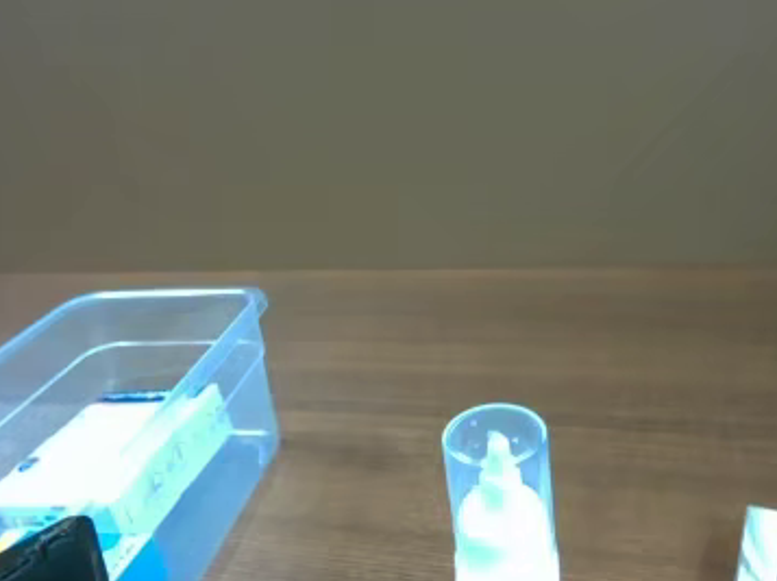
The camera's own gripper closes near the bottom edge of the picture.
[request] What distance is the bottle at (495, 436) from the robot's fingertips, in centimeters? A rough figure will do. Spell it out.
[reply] ten centimetres
